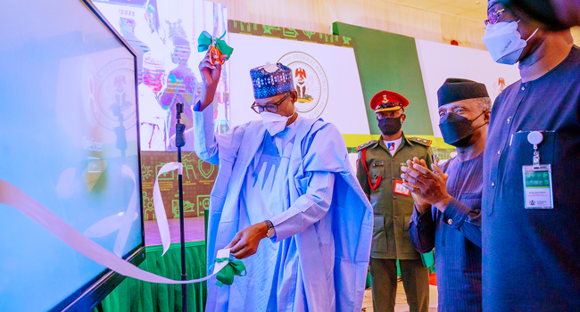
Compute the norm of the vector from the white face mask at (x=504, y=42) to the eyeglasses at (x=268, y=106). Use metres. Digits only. 0.785
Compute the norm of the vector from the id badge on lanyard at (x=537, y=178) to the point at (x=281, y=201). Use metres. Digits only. 0.758
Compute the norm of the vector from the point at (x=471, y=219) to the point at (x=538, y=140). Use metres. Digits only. 0.316
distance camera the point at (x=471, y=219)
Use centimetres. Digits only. 118.3
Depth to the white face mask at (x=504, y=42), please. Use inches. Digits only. 41.1
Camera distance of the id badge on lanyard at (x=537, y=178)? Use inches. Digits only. 37.1
